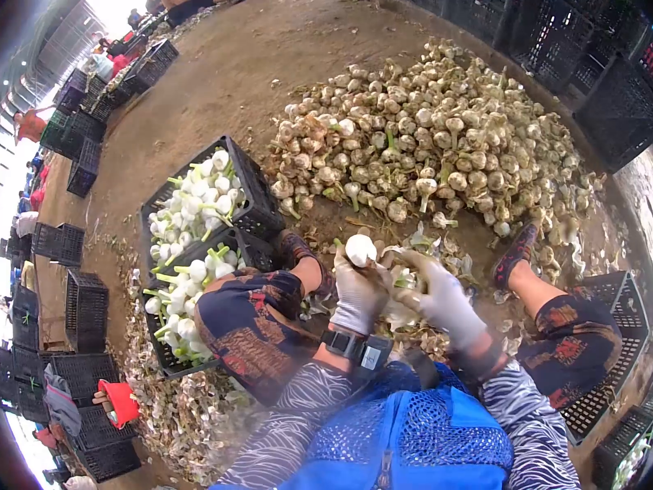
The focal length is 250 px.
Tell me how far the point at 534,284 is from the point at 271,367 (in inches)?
22.81

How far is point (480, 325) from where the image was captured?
287mm

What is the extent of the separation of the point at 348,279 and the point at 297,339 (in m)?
0.129

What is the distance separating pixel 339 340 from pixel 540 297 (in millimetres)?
455

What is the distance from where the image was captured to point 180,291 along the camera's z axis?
0.587 metres

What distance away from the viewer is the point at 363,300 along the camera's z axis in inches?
14.12

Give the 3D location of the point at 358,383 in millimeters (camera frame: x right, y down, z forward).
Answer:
(44, 201, 324)

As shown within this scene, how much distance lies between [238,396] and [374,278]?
55.3 cm

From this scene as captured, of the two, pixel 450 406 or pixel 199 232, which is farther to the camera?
pixel 199 232

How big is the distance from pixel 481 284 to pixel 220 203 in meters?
0.762

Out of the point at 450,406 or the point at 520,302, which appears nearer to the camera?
the point at 450,406

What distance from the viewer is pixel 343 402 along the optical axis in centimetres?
31.4

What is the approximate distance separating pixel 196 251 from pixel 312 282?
1.091 feet

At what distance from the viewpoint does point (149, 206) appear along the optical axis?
74.4 centimetres

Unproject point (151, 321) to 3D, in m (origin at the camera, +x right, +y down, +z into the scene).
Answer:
(-0.567, 0.243, 0.639)

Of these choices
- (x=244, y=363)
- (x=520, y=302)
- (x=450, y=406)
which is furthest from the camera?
(x=520, y=302)

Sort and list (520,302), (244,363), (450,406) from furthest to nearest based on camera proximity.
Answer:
(520,302) → (244,363) → (450,406)

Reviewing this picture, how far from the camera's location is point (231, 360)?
1.037 ft

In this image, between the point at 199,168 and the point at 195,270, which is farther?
the point at 199,168

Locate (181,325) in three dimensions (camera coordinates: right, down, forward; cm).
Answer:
(-37.1, 20.2, 53.7)

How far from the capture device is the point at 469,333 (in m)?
0.281

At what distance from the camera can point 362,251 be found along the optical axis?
1.236 feet

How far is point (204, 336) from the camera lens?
1.035 ft
